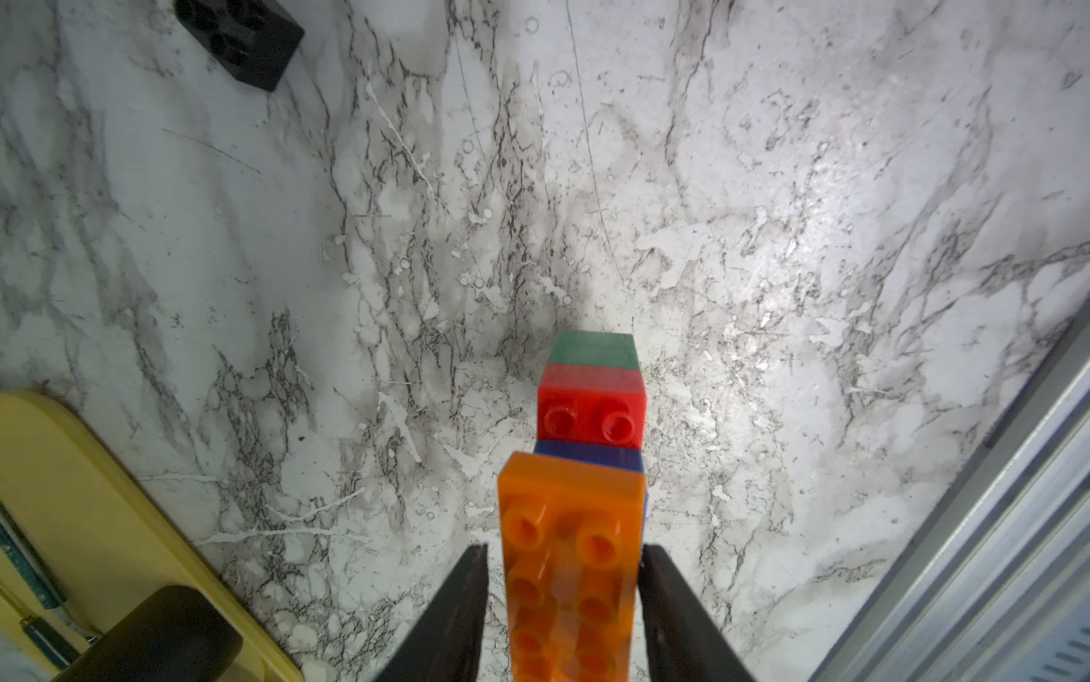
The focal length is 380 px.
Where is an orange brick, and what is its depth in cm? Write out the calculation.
Position in the image: (569, 505)
Edge pixels: (504, 566), (636, 577)
Span in the image = sqrt((636 - 504)^2 + (577 - 566)^2) = 132 px
Actual span: about 2.8 cm
Depth = focal length * actual span / span in the image = 380 * 2.8 / 132 = 8.1 cm
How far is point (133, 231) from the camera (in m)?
0.194
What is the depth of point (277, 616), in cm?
28.1
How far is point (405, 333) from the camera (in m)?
0.202
